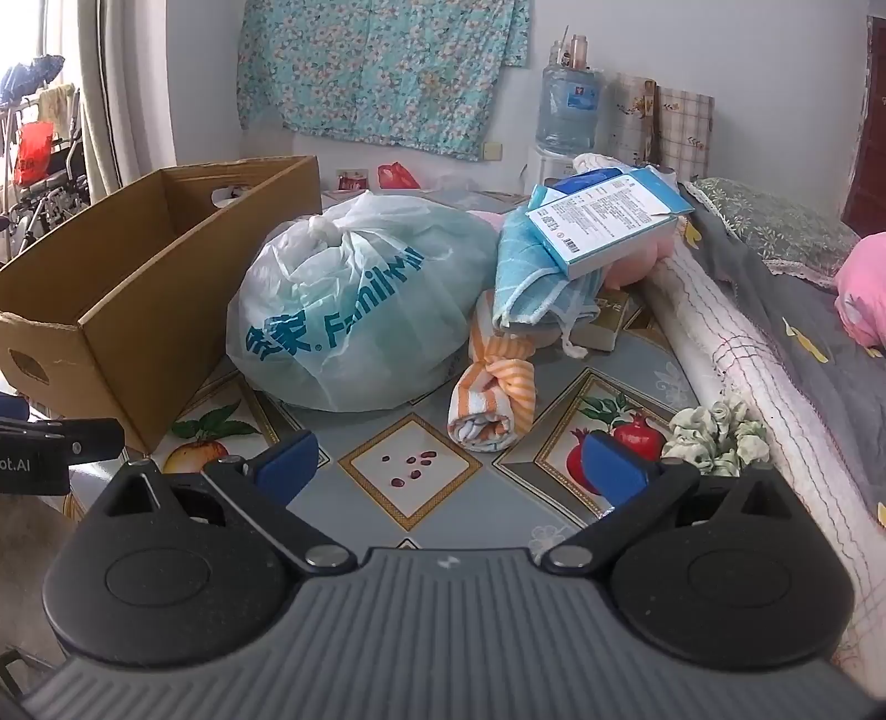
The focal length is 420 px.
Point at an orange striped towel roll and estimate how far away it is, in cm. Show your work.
Position in the image: (494, 396)
Endpoints: (467, 367), (534, 385)
Apparent size = sqrt((534 - 467)**2 + (385 - 367)**2) = 69 px
Physical size ~ 4.6 cm
Depth = focal length * physical size / apparent size = 420 * 4.6 / 69 = 28.0 cm
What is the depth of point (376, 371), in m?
0.29
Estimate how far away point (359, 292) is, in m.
0.28
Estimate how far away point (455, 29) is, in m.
1.45
